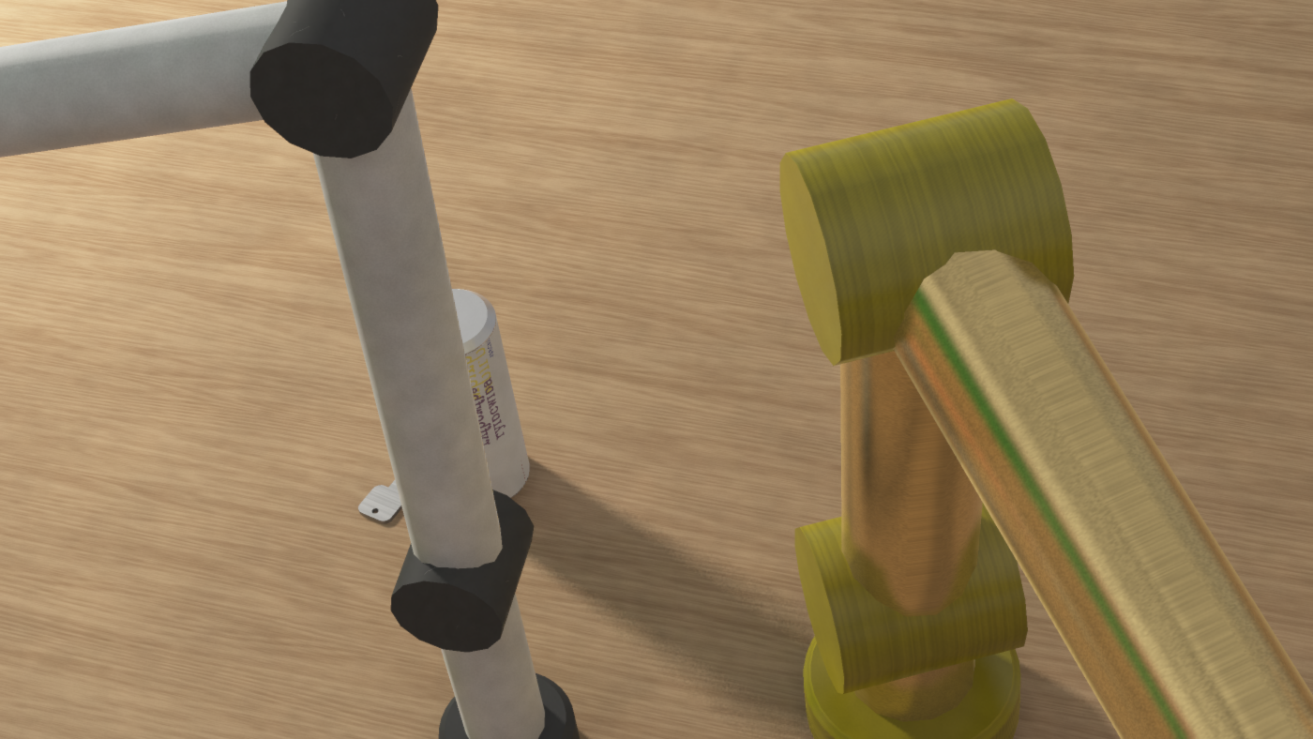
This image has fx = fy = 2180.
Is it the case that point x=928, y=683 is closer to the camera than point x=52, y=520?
Yes.

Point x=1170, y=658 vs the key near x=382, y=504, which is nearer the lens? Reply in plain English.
The nearer one is point x=1170, y=658.

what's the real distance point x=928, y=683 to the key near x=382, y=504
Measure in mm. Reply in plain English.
Estimated: 363 millimetres.

